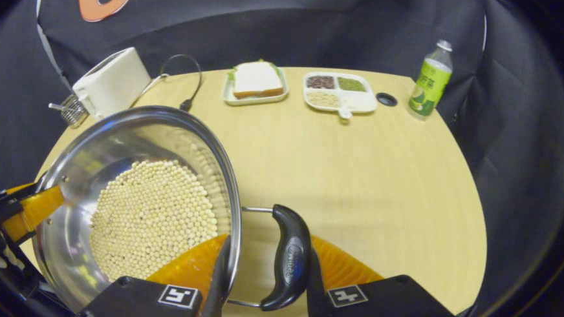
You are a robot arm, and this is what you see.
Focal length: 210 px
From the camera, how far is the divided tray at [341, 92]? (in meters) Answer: 0.441
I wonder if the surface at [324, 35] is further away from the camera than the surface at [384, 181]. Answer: Yes.
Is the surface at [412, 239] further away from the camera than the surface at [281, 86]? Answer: No.
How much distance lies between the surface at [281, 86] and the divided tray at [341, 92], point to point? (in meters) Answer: 0.137
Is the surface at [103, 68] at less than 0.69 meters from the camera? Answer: Yes.
